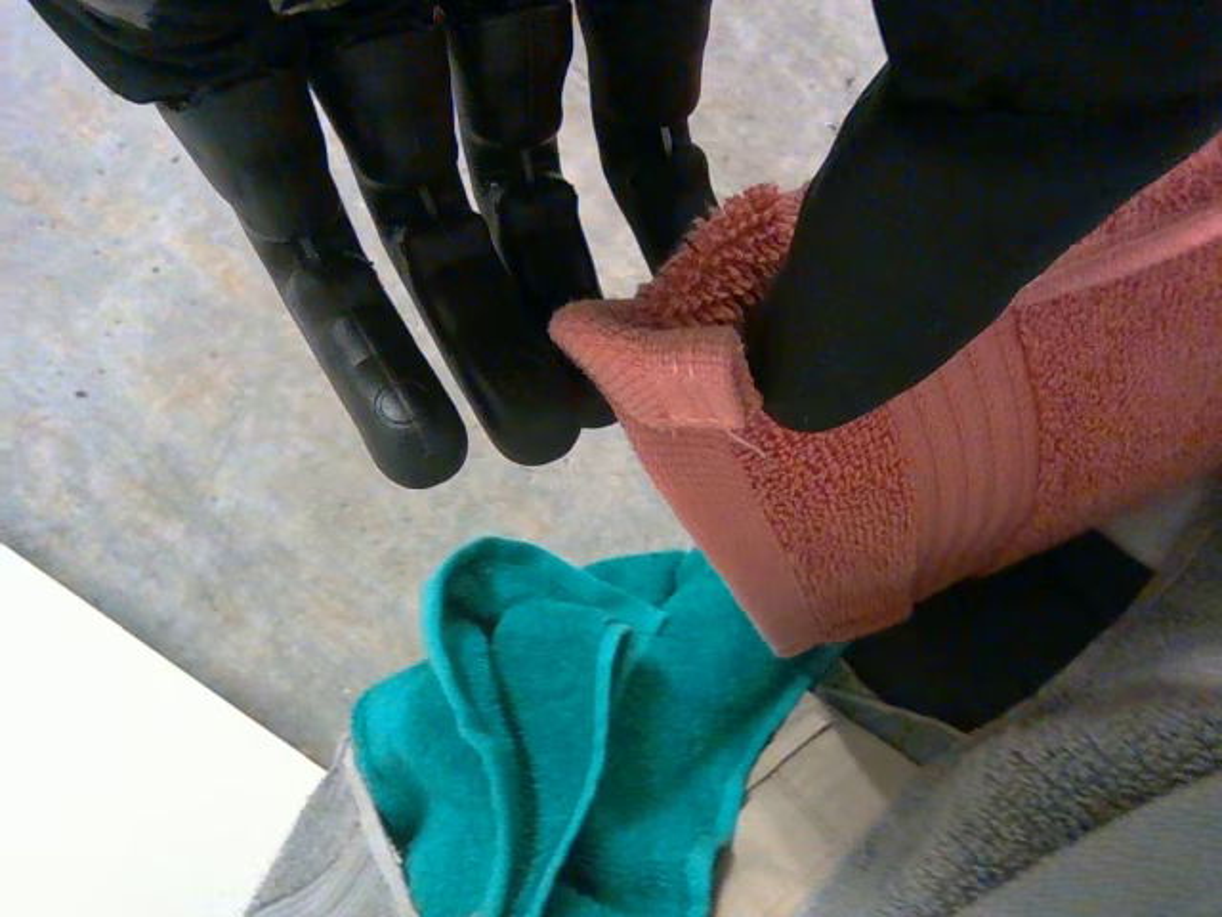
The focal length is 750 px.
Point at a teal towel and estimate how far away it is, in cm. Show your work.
Pixel: (554, 765)
Endpoints: (420, 665), (734, 822)
Size in the image = √((734 − 420)² + (822 − 665)²) = 351 px
True size ≈ 14.0 cm
Distance = focal length × true size ÷ size in the image = 750 × 14.0 ÷ 351 = 29.9 cm
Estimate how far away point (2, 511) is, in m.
0.562
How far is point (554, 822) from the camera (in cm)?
25.8
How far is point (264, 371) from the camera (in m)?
0.577
